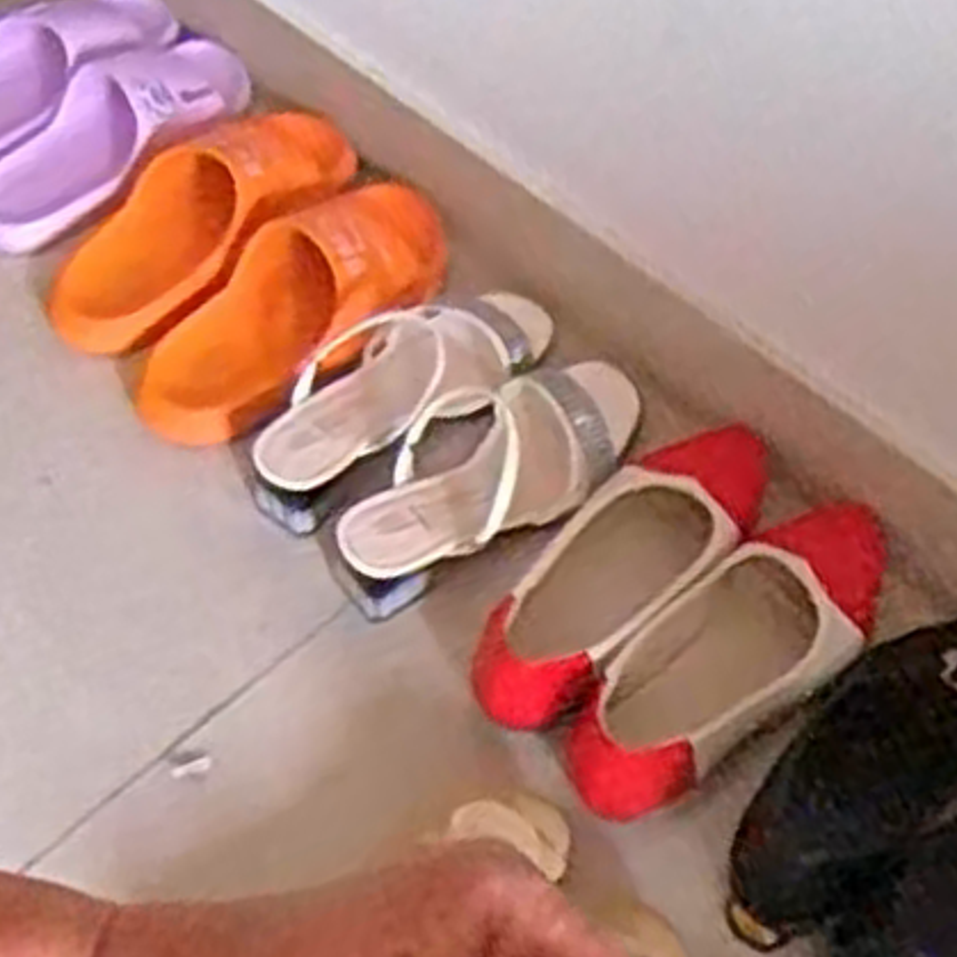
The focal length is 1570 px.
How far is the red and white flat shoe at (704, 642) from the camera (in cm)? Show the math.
Opposite edges: (570, 786), (884, 530)
Physical size across the view ~ 23.0 cm
Size in the image = sqrt((884 - 570)**2 + (786 - 530)**2) = 405 px
Depth = focal length * physical size / size in the image = 1570 * 23.0 / 405 = 89.2 cm
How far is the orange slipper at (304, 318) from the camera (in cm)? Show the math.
Opposite edges: (138, 419), (429, 201)
Physical size across the view ~ 24.7 cm
Size in the image = sqrt((429 - 138)**2 + (419 - 201)**2) = 364 px
Depth = focal length * physical size / size in the image = 1570 * 24.7 / 364 = 106.5 cm
